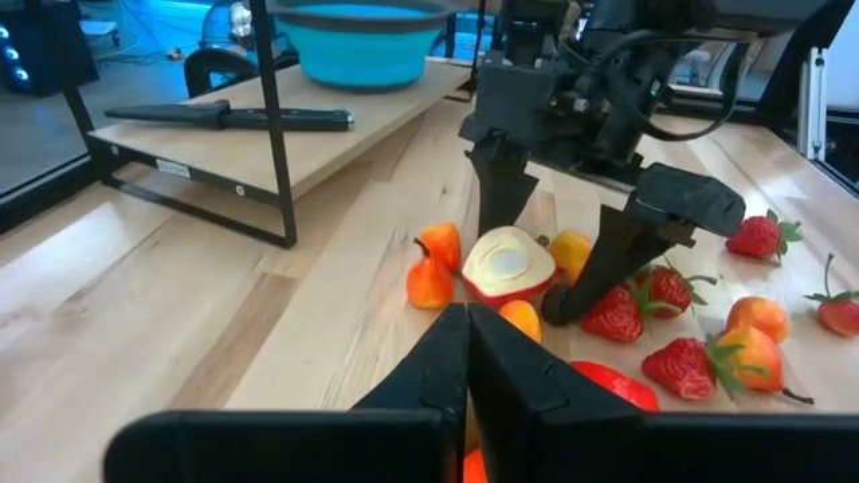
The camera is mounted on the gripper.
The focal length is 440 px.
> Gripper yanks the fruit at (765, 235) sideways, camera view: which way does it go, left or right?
left
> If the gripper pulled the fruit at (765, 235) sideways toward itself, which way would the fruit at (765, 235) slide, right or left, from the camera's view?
left
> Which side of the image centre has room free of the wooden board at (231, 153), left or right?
right
